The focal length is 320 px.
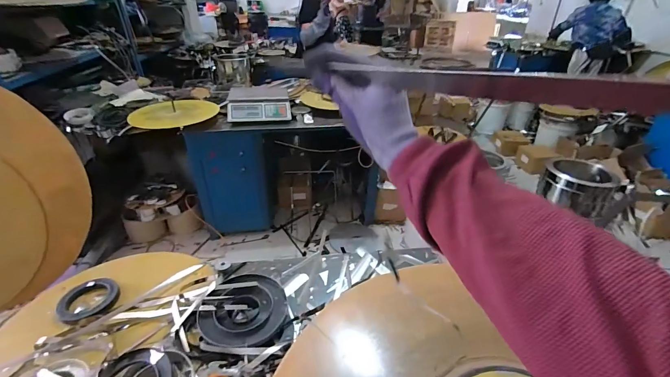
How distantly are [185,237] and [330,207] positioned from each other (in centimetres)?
94.0

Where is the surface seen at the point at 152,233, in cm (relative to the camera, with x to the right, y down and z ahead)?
(-108.1, 26.4, 192.7)

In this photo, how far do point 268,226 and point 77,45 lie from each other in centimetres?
160.6

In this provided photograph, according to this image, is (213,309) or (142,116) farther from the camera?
(142,116)

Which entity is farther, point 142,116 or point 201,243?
point 201,243

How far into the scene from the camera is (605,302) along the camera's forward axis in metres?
0.195

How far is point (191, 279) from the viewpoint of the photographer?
0.792m

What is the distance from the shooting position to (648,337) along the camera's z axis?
181 millimetres

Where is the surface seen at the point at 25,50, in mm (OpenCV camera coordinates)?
(-1516, -674, 1589)

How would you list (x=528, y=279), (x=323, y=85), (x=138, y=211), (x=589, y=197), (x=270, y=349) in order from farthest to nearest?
(x=138, y=211) > (x=589, y=197) > (x=270, y=349) > (x=323, y=85) > (x=528, y=279)

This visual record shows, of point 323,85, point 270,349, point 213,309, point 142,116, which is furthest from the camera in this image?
point 142,116

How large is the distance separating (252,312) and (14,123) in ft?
5.336

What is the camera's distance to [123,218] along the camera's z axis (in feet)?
6.121

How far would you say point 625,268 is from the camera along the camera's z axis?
20.0cm

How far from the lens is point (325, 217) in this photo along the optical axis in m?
2.189

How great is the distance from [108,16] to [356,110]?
2.745 metres

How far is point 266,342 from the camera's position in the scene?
2.105ft

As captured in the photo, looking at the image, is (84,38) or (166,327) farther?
(84,38)

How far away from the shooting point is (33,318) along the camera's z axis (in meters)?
0.694

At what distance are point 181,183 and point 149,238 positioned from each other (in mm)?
384

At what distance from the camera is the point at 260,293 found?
29.45 inches

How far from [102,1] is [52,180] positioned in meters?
1.435

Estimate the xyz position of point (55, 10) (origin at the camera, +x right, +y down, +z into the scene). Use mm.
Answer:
(-1587, -1010, 1847)
